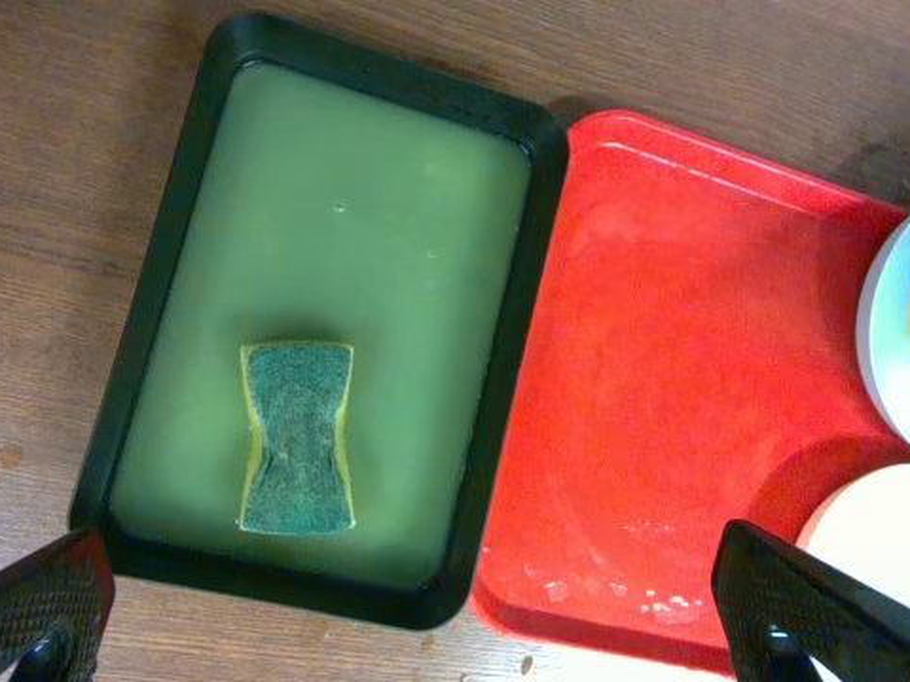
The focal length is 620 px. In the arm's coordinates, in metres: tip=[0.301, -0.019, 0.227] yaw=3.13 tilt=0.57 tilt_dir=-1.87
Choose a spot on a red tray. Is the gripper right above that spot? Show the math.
Red tray: pixel (694, 419)
Spot straight below the gripper: (337, 447)
Offset right in the picture ~ 0.212 m
Offset up in the picture ~ 0.014 m
Picture right, in the arm's axes = (cos(yaw), sin(yaw)) = (cos(3.13), sin(3.13)) = (-1.000, 0.012)
Picture up, in the arm's axes = (-sin(yaw), cos(yaw)) = (-0.012, -1.000)
Move = offset right * picture right + offset up * picture up = 0.212 * (-1.000, 0.012) + 0.014 * (-0.012, -1.000) = (-0.212, -0.011) m
New position = tip + move = (0.301, -0.019) + (-0.212, -0.011) = (0.089, -0.030) m
Distance to move = sqrt((-0.212)**2 + (-0.011)**2) = 0.212 m
Lined up (within 0.02 m)? 0.212 >= 0.02, so no
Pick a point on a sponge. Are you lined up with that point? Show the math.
Sponge: pixel (294, 370)
Spot straight below the gripper: (337, 447)
Offset right in the picture ~ -0.021 m
Offset up in the picture ~ 0.038 m
Picture right, in the arm's axes = (cos(yaw), sin(yaw)) = (cos(3.13), sin(3.13)) = (-1.000, 0.012)
Picture up, in the arm's axes = (-sin(yaw), cos(yaw)) = (-0.012, -1.000)
Move = offset right * picture right + offset up * picture up = -0.021 * (-1.000, 0.012) + 0.038 * (-0.012, -1.000) = (0.021, -0.038) m
New position = tip + move = (0.301, -0.019) + (0.021, -0.038) = (0.322, -0.057) m
Distance to move = sqrt(0.021**2 + (-0.038)**2) = 0.043 m
Lined up (within 0.02 m)? 0.043 >= 0.02, so no
